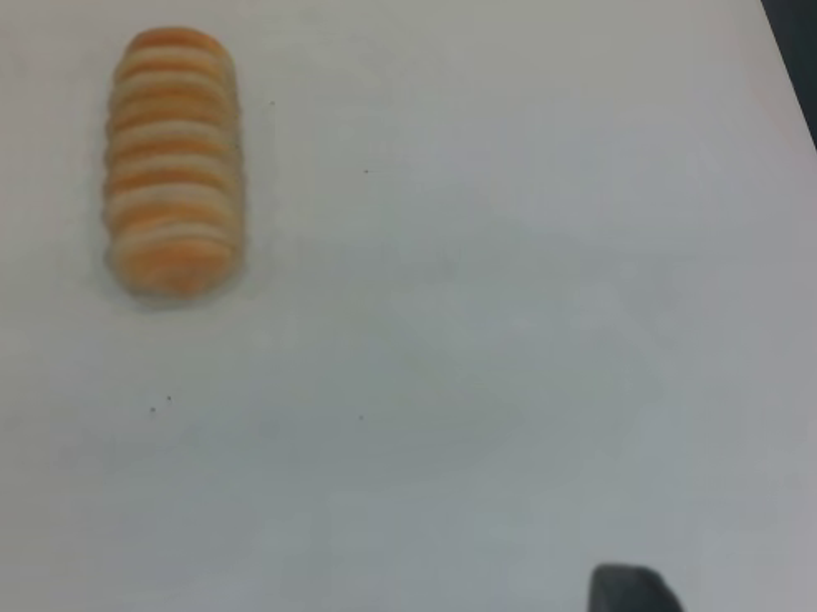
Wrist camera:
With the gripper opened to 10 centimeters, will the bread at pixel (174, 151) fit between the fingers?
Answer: yep
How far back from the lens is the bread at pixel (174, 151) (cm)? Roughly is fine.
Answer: 47
